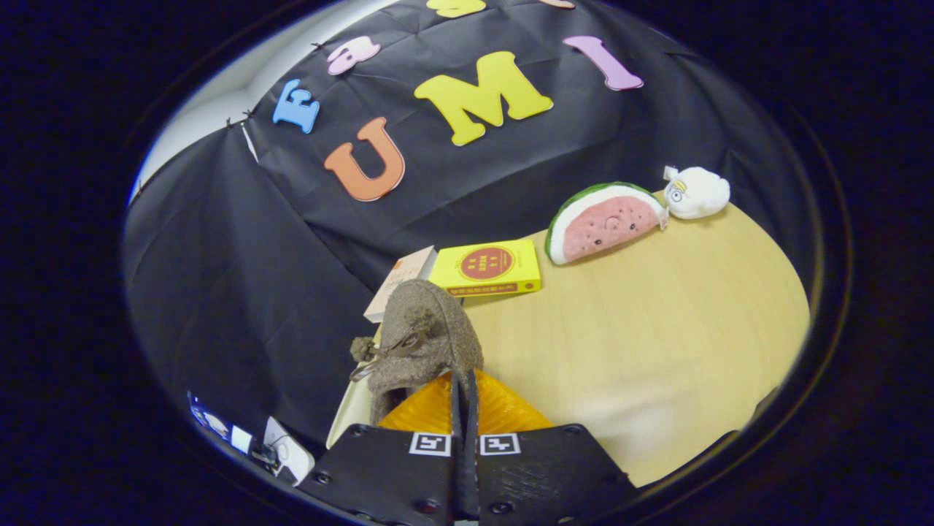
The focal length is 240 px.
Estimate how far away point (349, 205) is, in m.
0.834
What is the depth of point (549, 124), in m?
0.567
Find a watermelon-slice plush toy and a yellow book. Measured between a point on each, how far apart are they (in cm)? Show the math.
Watermelon-slice plush toy: pixel (611, 212), depth ≈ 42.9 cm
Yellow book: pixel (484, 269), depth ≈ 54.4 cm
Difference across the image ≈ 30.2 cm
Depth difference = 54.4 − 42.9 = 11.5 cm
Total distance = √(difference across the image² + depth difference²) = √(30.2² + 11.5²) = 32.3 cm
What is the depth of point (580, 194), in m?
0.470
